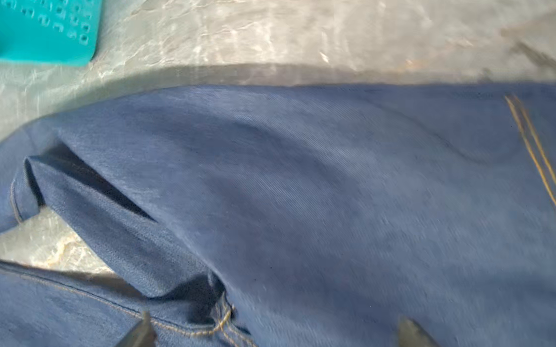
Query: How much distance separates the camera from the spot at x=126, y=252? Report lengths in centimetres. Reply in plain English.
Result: The depth of the spot at x=126, y=252 is 26.5 centimetres.
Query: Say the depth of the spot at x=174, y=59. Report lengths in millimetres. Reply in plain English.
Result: The distance between the lens and the spot at x=174, y=59 is 259 millimetres.
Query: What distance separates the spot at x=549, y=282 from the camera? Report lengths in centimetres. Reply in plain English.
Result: The camera is separated from the spot at x=549, y=282 by 17.1 centimetres.
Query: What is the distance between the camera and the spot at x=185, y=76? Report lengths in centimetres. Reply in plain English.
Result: The spot at x=185, y=76 lies at roughly 25.5 centimetres from the camera.
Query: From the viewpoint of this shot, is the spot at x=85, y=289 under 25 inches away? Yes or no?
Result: yes
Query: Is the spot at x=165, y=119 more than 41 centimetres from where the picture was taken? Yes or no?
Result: no
